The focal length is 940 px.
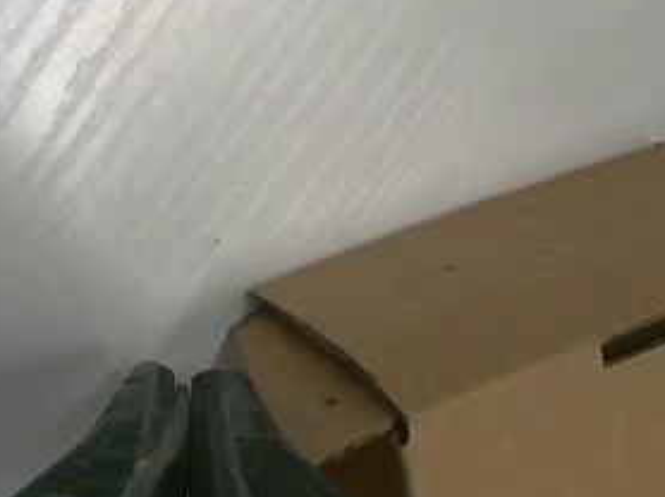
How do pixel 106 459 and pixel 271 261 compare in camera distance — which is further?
pixel 271 261

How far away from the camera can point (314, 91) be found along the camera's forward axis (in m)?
0.159

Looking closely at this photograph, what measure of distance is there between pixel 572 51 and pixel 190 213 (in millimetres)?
78

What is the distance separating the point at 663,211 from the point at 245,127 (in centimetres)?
7.0

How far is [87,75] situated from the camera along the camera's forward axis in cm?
14.2

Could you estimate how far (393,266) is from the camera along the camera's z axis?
0.156 metres

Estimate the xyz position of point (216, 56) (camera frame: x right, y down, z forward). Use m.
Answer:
(-0.019, -0.031, 0.150)

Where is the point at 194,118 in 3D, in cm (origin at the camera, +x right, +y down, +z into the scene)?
(-2.3, -2.1, 15.1)

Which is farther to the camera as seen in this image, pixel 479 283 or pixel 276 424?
pixel 479 283

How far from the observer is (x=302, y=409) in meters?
0.126

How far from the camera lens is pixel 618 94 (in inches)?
7.32

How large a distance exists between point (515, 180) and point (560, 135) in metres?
0.012

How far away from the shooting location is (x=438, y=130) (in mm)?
171

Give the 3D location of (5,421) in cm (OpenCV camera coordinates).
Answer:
(-5.5, 2.9, 15.0)

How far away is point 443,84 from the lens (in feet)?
0.555

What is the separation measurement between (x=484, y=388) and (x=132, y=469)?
4.8 cm

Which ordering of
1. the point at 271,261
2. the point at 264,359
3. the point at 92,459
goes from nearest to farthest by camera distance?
1. the point at 92,459
2. the point at 264,359
3. the point at 271,261

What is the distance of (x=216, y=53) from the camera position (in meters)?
0.150

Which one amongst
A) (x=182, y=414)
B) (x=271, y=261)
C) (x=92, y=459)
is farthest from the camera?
(x=271, y=261)

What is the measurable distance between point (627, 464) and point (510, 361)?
0.026 meters

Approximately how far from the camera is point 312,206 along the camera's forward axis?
0.164 meters

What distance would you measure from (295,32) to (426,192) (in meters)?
0.039

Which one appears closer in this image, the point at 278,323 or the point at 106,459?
the point at 106,459
